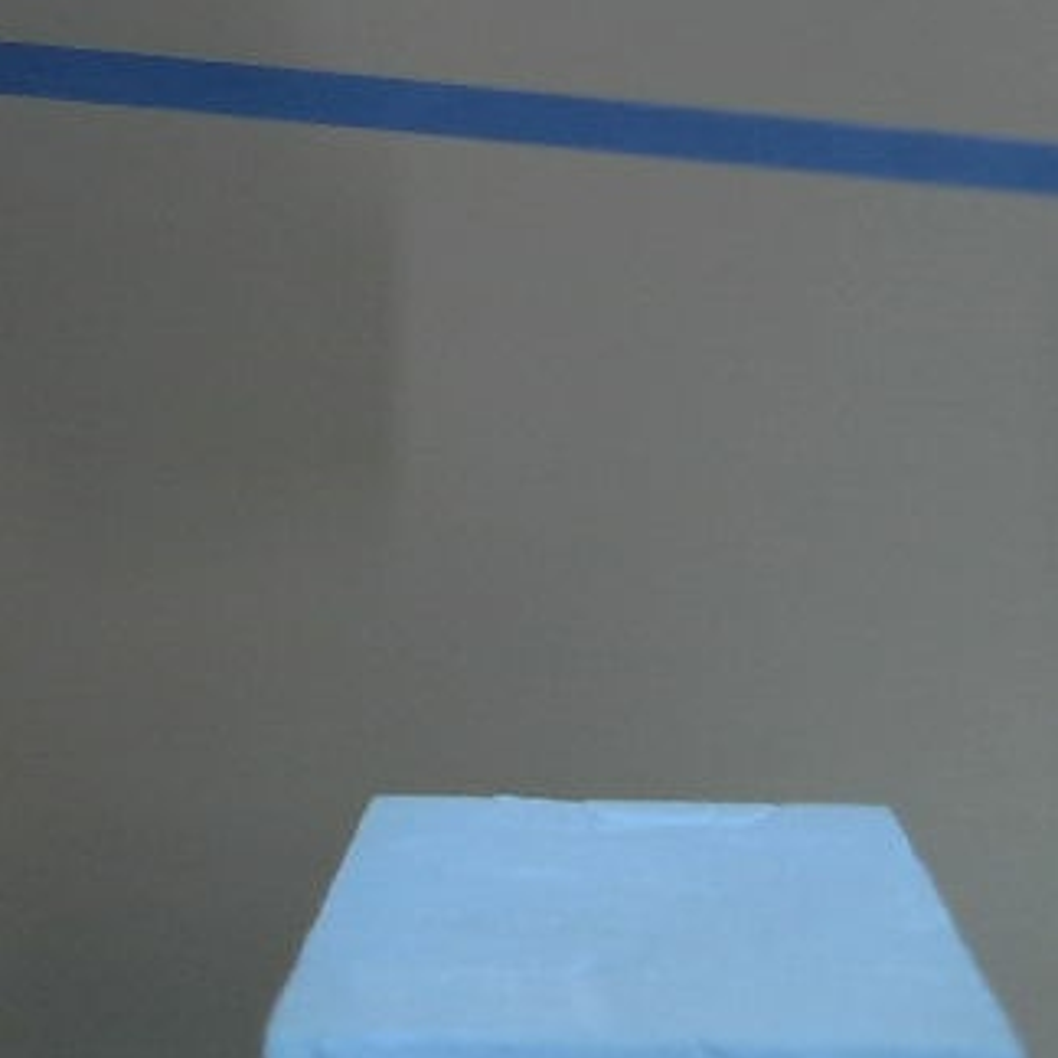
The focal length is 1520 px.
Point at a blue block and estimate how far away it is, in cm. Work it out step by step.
Position in the image: (530, 971)
Opposite edges: (295, 969), (974, 969)
Span in the image = 974 - 295 = 679 px
Actual span ≈ 6.7 cm
Depth = focal length · actual span / span in the image = 1520 · 6.7 / 679 = 15.0 cm
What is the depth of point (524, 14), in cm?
28.8
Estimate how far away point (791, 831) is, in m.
0.181
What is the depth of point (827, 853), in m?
0.174
